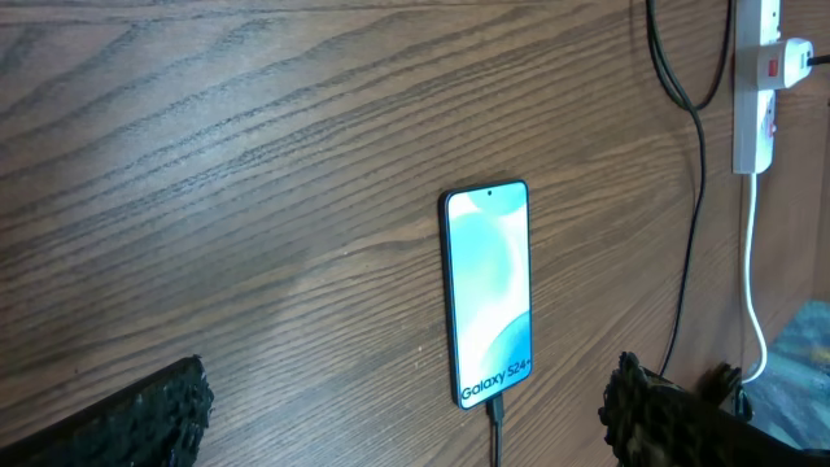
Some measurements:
Q: The phone at (x=489, y=292) within 92mm of the fingers' ends?
A: no
